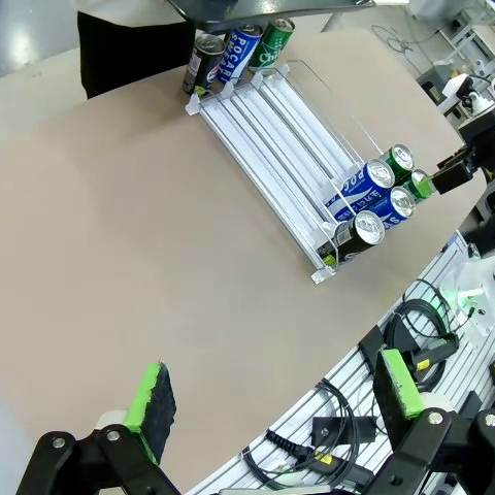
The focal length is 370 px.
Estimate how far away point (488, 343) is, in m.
0.912
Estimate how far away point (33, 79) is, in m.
1.482
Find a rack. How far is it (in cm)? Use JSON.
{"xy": [286, 143], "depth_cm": 66.6}
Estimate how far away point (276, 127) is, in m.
0.673
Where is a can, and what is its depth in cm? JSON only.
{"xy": [357, 234], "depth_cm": 50.6}
